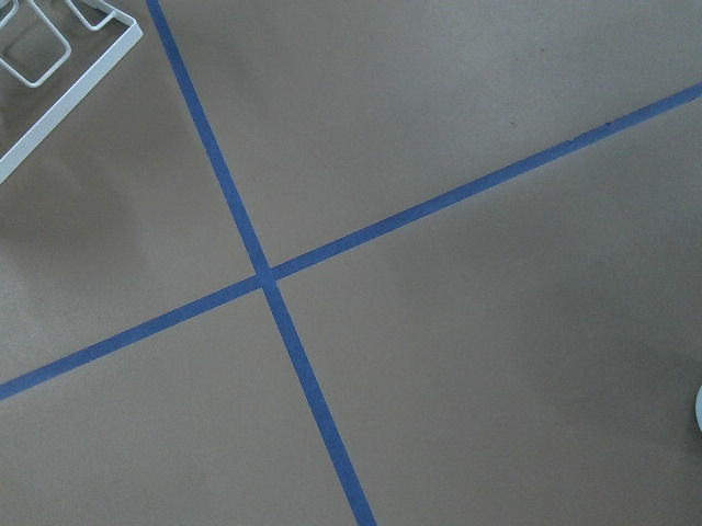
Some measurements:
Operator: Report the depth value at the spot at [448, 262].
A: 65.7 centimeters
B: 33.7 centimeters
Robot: B
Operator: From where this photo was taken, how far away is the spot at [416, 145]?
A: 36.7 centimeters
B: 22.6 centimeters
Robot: A
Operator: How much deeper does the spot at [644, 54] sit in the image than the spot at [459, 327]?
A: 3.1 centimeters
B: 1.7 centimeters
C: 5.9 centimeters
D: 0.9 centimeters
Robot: C
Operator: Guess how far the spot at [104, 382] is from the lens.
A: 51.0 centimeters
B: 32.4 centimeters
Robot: B
